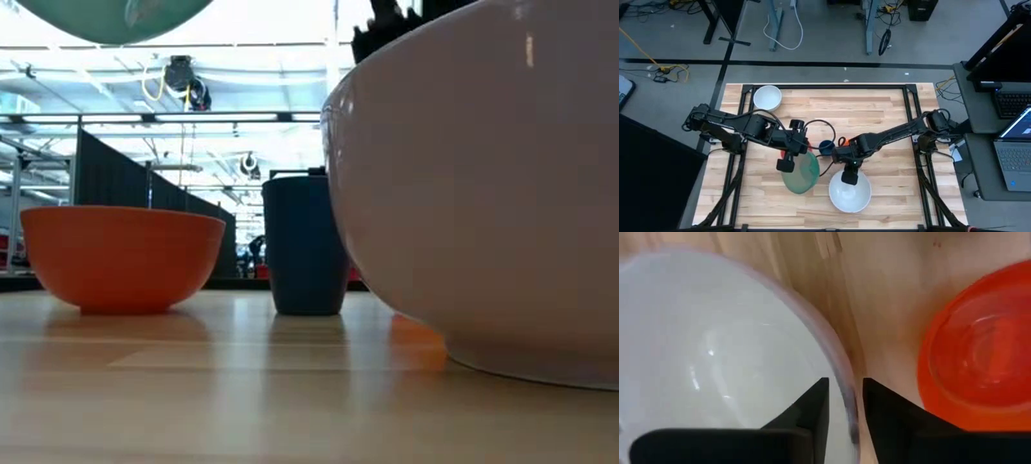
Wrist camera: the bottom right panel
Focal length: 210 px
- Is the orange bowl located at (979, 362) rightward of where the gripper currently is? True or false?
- True
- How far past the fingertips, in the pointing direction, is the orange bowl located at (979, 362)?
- Close to 1.8in.
